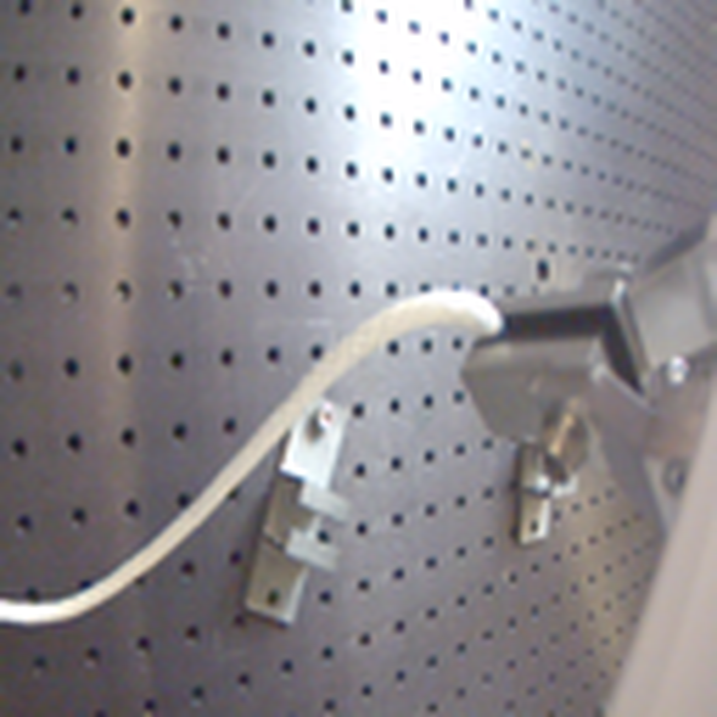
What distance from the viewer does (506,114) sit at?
0.386 m

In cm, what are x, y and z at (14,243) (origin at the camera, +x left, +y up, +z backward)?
(14.7, 3.8, -21.7)

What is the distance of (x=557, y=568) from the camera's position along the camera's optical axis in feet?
1.377

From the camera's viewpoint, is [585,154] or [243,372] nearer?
[243,372]

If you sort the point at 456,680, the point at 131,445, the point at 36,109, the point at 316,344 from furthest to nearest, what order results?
the point at 456,680
the point at 316,344
the point at 131,445
the point at 36,109

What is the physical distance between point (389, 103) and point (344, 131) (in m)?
0.035

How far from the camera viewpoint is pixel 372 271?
12.65 inches

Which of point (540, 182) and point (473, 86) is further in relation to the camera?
point (540, 182)

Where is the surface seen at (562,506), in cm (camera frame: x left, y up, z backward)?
(-14.9, -8.1, -42.1)

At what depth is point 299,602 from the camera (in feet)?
0.971

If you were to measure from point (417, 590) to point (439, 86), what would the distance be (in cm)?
23.3

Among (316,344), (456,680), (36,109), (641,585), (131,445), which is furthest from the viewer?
(641,585)

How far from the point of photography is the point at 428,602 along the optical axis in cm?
34.6

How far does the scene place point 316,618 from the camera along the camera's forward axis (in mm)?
302

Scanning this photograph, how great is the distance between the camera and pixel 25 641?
21.7 cm

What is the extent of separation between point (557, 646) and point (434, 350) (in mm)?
218

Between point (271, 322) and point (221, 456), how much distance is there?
2.18 inches

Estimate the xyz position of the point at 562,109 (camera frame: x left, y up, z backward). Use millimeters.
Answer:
(-154, 148, -424)

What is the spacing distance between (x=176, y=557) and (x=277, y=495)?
0.054 m

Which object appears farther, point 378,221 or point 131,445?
point 378,221

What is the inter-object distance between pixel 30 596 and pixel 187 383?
0.105m

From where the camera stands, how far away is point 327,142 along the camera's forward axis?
30.5 cm

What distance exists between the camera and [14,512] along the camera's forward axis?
217 millimetres
